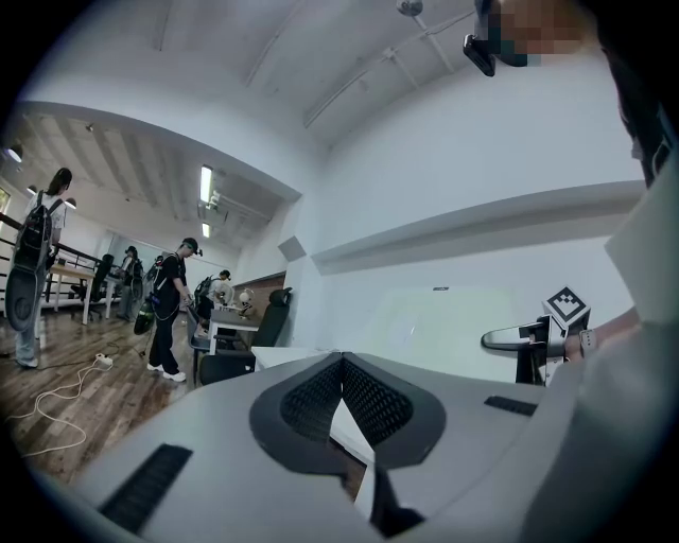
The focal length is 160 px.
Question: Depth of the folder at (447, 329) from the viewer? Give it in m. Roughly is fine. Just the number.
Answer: 0.7

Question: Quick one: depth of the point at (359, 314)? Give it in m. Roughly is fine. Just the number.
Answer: 1.1

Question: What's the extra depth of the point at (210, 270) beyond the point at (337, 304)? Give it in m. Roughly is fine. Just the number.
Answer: 3.5

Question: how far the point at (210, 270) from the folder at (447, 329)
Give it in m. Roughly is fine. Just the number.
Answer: 6.5

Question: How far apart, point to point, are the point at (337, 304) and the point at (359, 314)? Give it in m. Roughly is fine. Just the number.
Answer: 0.2

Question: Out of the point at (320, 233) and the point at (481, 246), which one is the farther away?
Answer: point at (320, 233)

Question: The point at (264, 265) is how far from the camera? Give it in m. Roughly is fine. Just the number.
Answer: 2.6

